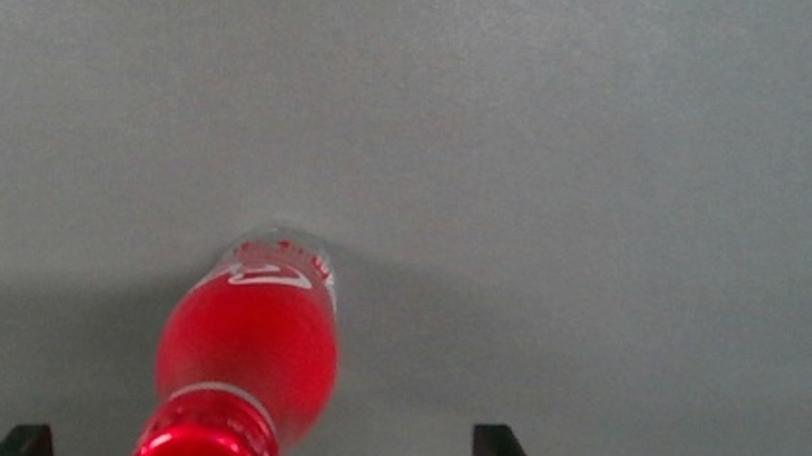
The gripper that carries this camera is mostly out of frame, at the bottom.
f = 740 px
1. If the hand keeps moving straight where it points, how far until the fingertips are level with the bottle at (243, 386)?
0.8 centimeters
